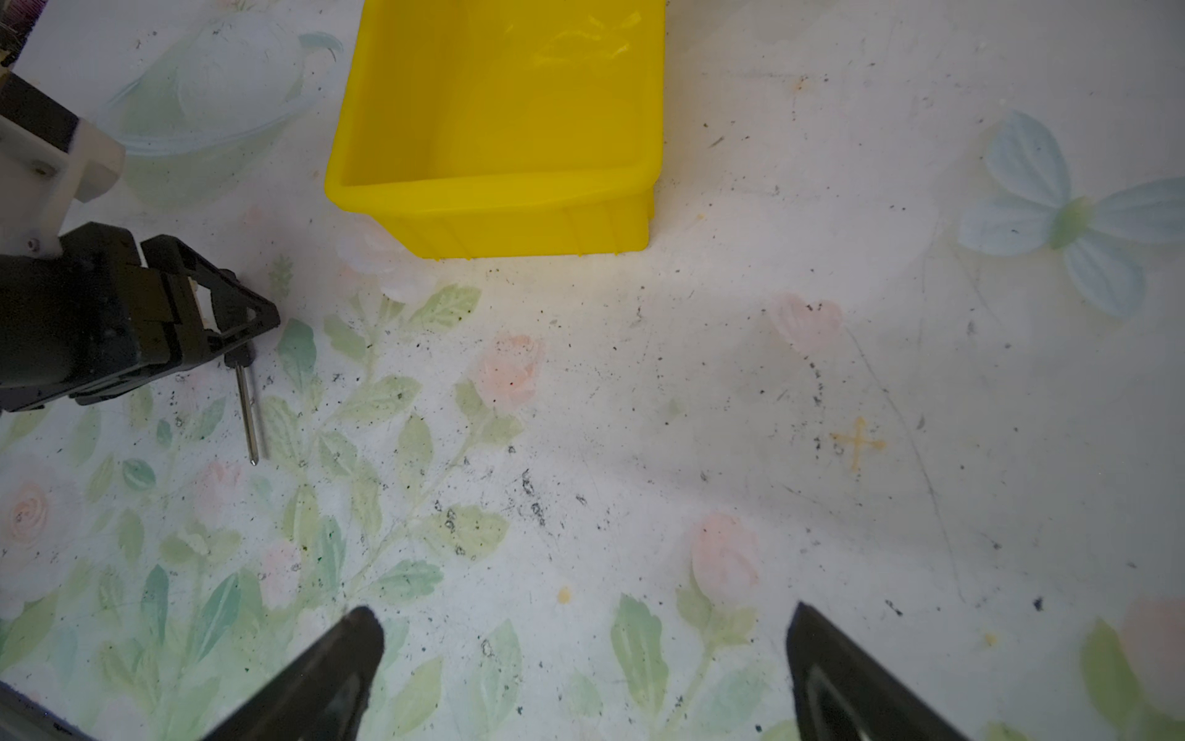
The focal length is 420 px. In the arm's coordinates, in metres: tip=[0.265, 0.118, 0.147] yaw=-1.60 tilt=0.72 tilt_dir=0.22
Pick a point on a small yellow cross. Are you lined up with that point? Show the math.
Small yellow cross: at (856, 442)
Where the gripper would land if it went straight down: (632, 544)
Gap right in the image ≈ 0.116 m
Gap up in the image ≈ 0.047 m
Image right, in the arm's axes = (cos(yaw), sin(yaw)) = (cos(-1.60), sin(-1.60)) = (-0.029, -1.000)
Image up, in the arm's axes = (-sin(yaw), cos(yaw)) = (1.000, -0.029)
Move = gap right × image right + gap up × image up = 0.116 × (-0.029, -1.000) + 0.047 × (1.000, -0.029) = (0.044, -0.117) m
Target = tip + move = (0.265, 0.118) + (0.044, -0.117) = (0.309, 0.001) m
Length of the move = √(0.044² + (-0.117)²) = 0.125 m
Lined up (within 0.02 m)? 0.125 ≥ 0.02, so no
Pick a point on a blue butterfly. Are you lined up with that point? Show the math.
Blue butterfly: at (1065, 212)
Where the gripper would land if it went straight down: (632, 544)
Gap right in the image ≈ 0.228 m
Gap up in the image ≈ 0.156 m
Image right, in the arm's axes = (cos(yaw), sin(yaw)) = (cos(-1.60), sin(-1.60)) = (-0.029, -1.000)
Image up, in the arm's axes = (-sin(yaw), cos(yaw)) = (1.000, -0.029)
Move = gap right × image right + gap up × image up = 0.228 × (-0.029, -1.000) + 0.156 × (1.000, -0.029) = (0.149, -0.233) m
Target = tip + move = (0.265, 0.118) + (0.149, -0.233) = (0.414, -0.115) m
Length of the move = √(0.149² + (-0.233)²) = 0.277 m
Lined up (within 0.02 m)? 0.277 ≥ 0.02, so no
